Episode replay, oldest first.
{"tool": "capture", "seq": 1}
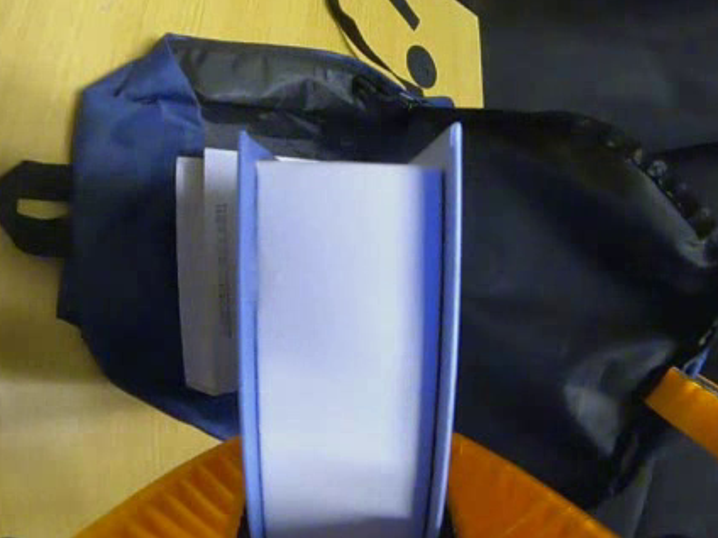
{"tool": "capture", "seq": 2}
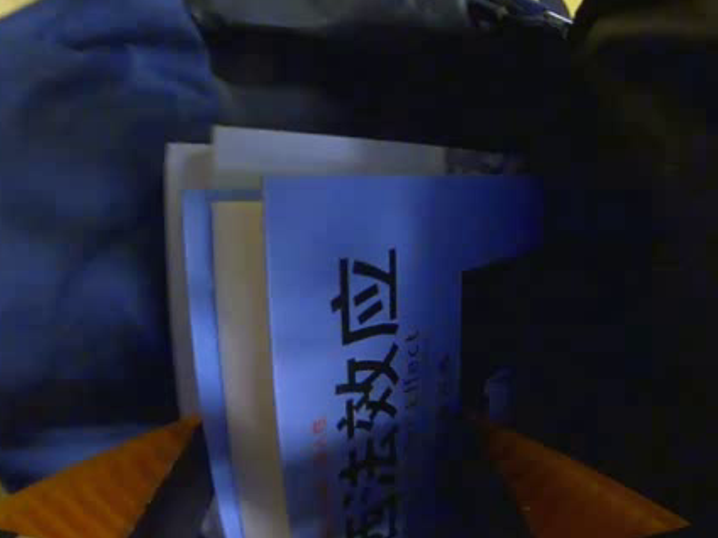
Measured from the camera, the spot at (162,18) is 150 mm away.
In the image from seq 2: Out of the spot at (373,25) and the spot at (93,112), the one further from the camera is the spot at (373,25).
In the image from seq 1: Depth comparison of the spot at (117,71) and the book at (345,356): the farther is the spot at (117,71).
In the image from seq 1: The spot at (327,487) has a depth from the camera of 102 mm.
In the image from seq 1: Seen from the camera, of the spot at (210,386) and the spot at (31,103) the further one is the spot at (210,386).
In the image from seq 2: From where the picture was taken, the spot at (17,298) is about 144 mm away.
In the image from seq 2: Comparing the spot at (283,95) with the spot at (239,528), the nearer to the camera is the spot at (239,528).
